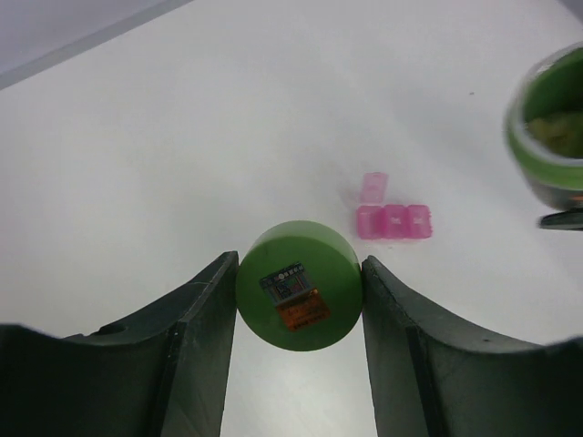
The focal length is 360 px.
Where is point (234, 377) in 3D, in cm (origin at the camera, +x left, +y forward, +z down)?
(6.4, 36.9, 16.5)

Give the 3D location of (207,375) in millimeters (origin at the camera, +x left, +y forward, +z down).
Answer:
(25, 98, 43)

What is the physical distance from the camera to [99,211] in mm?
401

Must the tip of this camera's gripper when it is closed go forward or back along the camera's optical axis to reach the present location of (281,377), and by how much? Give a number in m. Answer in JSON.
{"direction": "forward", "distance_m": 0.225}

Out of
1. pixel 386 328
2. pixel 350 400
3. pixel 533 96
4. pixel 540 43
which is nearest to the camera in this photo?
pixel 386 328

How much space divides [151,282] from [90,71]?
0.935ft

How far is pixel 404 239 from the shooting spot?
16.99 inches

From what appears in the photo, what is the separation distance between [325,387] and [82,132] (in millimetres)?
408

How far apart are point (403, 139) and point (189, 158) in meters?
0.275

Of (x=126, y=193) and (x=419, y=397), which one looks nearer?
(x=419, y=397)

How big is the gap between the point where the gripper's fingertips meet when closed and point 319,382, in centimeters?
27.6

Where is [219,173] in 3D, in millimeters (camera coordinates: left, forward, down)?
(92, 429, -55)

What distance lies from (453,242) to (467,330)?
396mm

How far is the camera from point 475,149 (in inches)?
18.80

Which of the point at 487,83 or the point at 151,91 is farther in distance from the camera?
the point at 487,83

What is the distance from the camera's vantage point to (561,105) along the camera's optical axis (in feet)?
0.408

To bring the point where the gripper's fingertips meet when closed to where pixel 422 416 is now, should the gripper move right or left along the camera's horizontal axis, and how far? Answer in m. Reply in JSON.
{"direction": "right", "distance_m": 0.024}

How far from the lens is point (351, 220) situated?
43.1 cm

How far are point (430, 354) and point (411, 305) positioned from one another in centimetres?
2.6

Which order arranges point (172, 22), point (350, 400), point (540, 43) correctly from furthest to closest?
point (540, 43) > point (172, 22) > point (350, 400)

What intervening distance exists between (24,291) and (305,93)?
1.311ft

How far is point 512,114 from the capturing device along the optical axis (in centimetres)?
12.3

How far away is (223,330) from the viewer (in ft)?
0.387

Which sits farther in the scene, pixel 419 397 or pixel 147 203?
pixel 147 203

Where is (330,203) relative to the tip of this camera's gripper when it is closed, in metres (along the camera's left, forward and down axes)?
(-0.040, 0.285, -0.038)

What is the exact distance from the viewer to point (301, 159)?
446 millimetres

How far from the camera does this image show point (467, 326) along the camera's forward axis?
0.078m
